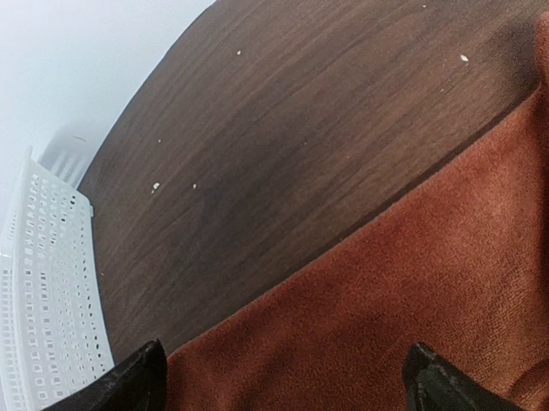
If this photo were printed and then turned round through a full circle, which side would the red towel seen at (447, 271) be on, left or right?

Right.

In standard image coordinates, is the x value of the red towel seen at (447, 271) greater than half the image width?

Yes.

